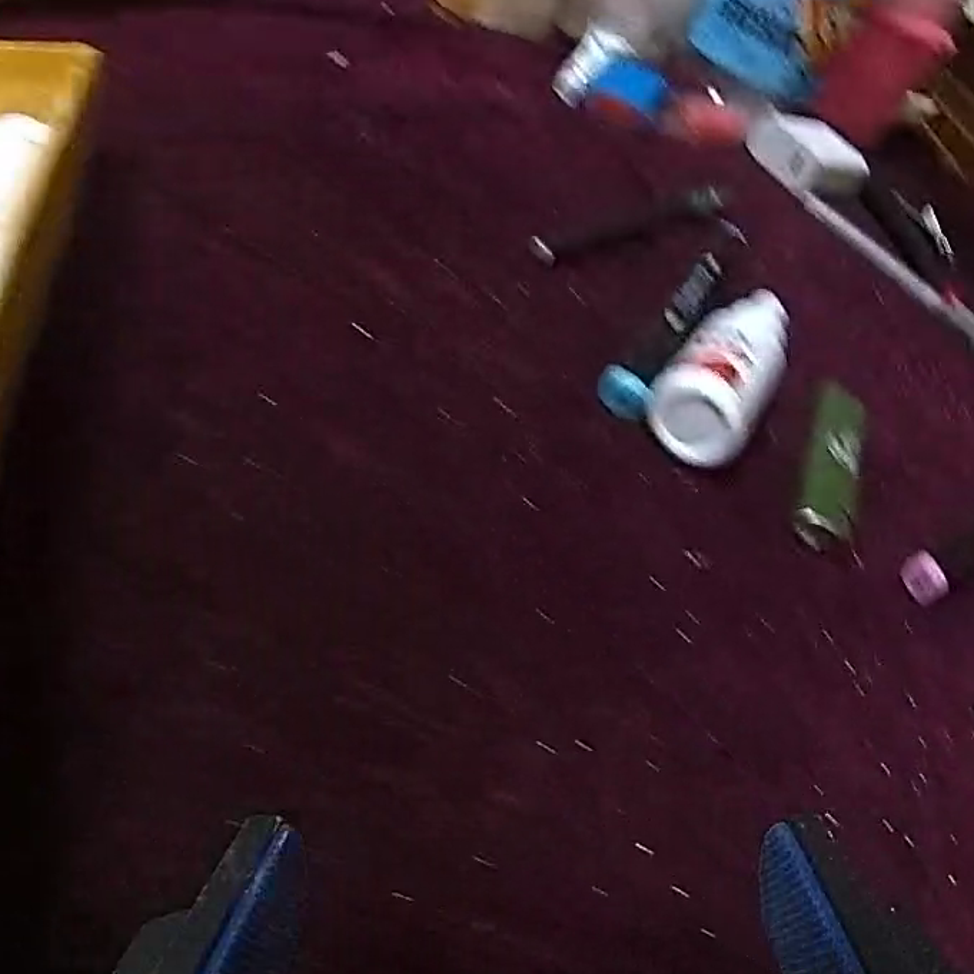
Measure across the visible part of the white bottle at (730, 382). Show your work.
Actual span ≈ 3.3 cm
Opposite edges: (683, 344), (767, 411)
Span in the image = √((767 − 683)² + (411 − 344)²) = 107 px
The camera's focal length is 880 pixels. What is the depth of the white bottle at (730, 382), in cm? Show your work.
Depth = focal length × actual span / span in the image = 880 × 3.3 / 107 = 27.1 cm
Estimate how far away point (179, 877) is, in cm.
15.2
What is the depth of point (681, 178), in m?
0.397
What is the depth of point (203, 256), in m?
0.249
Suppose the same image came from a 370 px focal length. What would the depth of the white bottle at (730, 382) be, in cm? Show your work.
Depth = focal length × actual span / span in the image = 370 × 3.3 / 107 = 11.4 cm
